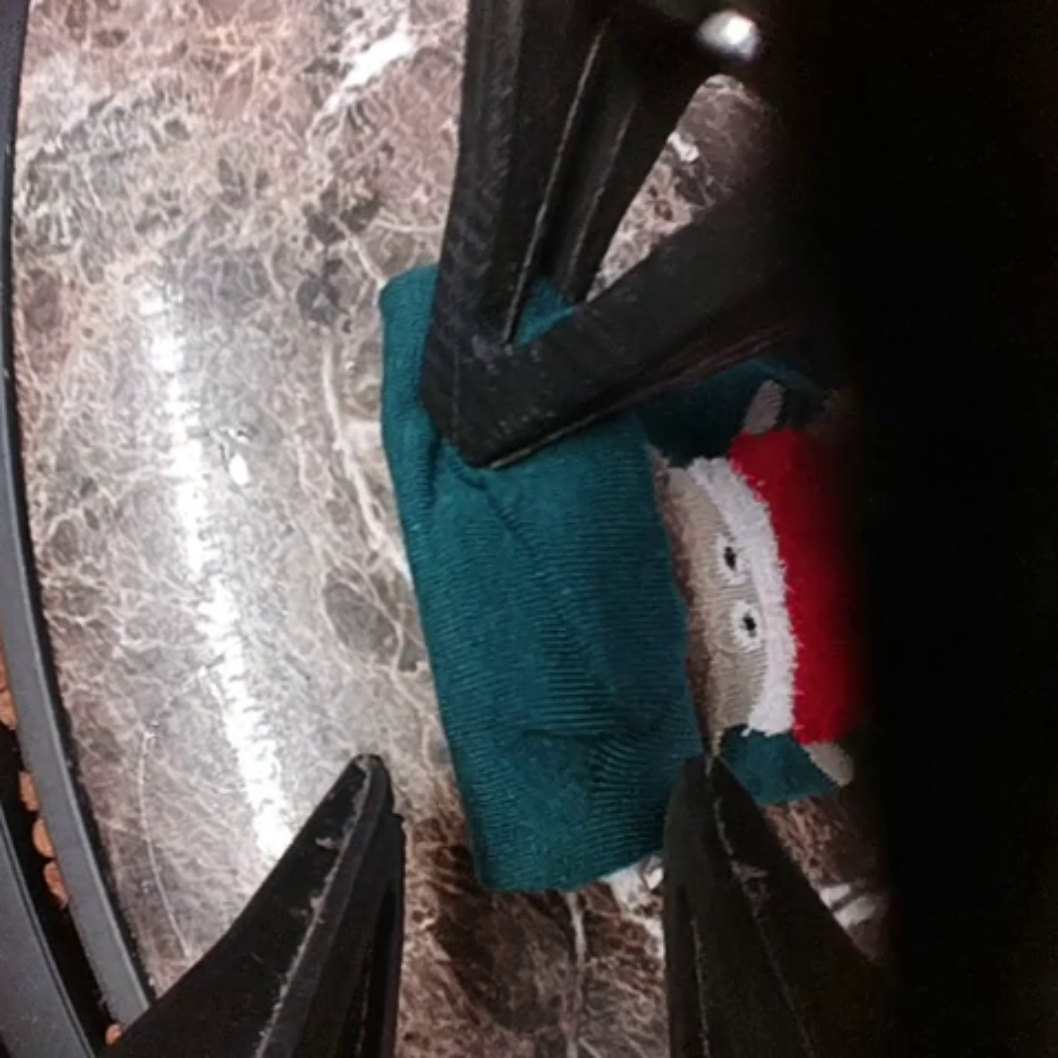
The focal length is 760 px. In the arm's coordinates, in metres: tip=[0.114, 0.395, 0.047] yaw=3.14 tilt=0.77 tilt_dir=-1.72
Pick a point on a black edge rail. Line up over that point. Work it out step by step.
Black edge rail: pixel (100, 926)
Going straight down, the gripper lands at: (526, 785)
Offset right in the picture ≈ -0.072 m
Offset up in the picture ≈ -0.035 m
Picture right, in the arm's axes = (cos(yaw), sin(yaw)) = (cos(3.14), sin(3.14)) = (-1.000, 0.002)
Picture up, in the arm's axes = (-sin(yaw), cos(yaw)) = (-0.002, -1.000)
Move = offset right * picture right + offset up * picture up = -0.072 * (-1.000, 0.002) + (-0.035) * (-0.002, -1.000) = (0.072, 0.035) m
Target = tip + move = (0.114, 0.395) + (0.072, 0.035) = (0.186, 0.430) m
Length of the move = sqrt(0.072^2 + 0.035^2) = 0.080 m
Lined up to begin with (within 0.02 m)? 0.080 >= 0.02, so no
